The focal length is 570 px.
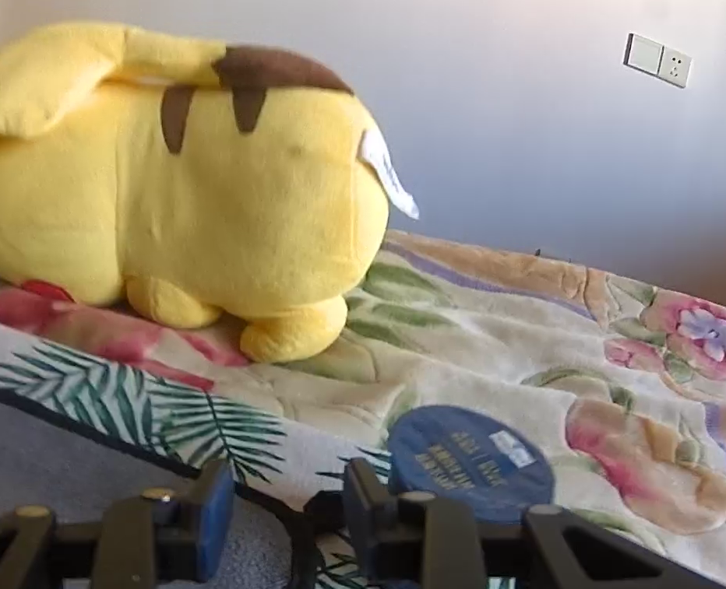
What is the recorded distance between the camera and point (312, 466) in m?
0.280

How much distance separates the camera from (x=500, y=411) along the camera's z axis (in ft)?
1.339

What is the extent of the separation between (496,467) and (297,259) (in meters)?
0.219

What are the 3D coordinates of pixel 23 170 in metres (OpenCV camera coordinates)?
(-0.248, -0.097, 0.369)

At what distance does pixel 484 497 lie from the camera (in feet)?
0.640

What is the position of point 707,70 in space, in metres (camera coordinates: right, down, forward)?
(0.869, -0.563, 1.170)

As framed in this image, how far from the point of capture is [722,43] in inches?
44.75

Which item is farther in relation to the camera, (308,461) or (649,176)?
(649,176)

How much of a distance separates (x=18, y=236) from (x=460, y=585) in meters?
0.417

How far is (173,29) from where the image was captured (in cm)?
134.0

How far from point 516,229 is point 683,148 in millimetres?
496

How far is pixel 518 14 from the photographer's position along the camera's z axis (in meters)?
1.216

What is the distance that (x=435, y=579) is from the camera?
0.067m

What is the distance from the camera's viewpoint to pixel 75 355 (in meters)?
0.312

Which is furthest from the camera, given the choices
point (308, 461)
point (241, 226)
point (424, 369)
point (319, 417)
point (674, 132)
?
point (674, 132)

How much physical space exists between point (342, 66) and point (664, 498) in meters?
1.222

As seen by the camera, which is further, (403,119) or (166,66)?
(403,119)

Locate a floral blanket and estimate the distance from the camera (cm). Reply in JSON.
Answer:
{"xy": [640, 384], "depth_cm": 49.8}
